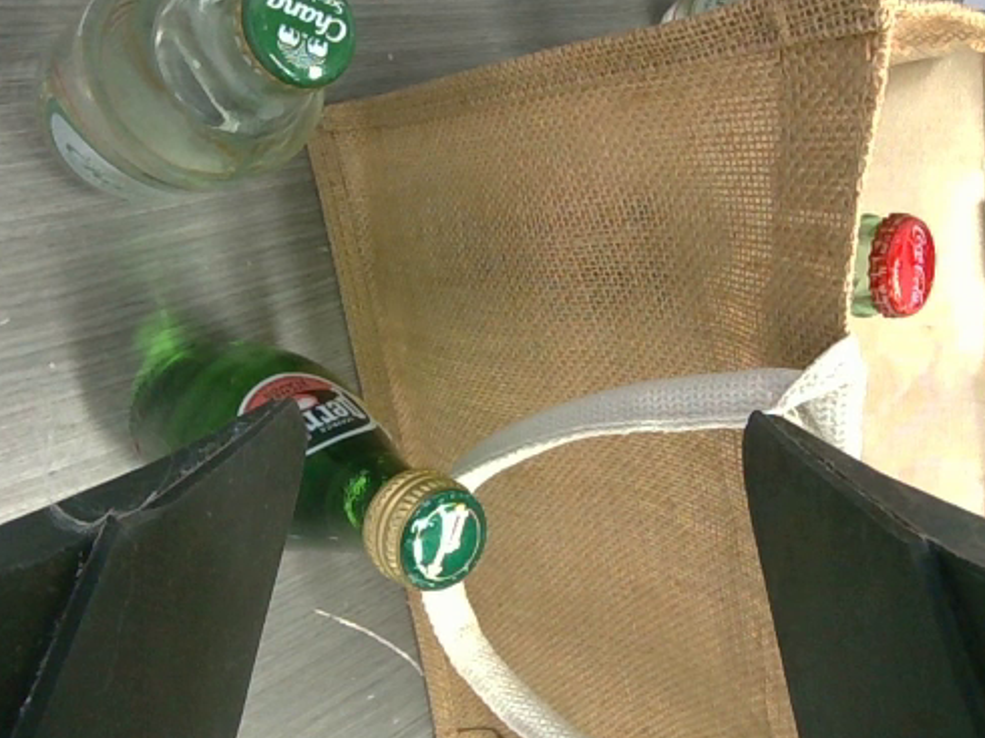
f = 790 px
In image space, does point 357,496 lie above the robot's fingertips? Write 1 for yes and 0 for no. 0.
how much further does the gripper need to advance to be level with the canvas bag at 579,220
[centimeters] 10.4 cm.
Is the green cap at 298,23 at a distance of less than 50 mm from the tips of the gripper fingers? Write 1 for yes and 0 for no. 0
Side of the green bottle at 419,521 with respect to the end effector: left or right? Left.
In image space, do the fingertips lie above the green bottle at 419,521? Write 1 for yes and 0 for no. 1.
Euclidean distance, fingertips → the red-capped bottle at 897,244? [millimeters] 115 mm.
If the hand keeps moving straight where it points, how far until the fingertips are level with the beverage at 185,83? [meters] 0.082 m.
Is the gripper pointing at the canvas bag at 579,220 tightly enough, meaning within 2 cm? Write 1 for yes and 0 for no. 0
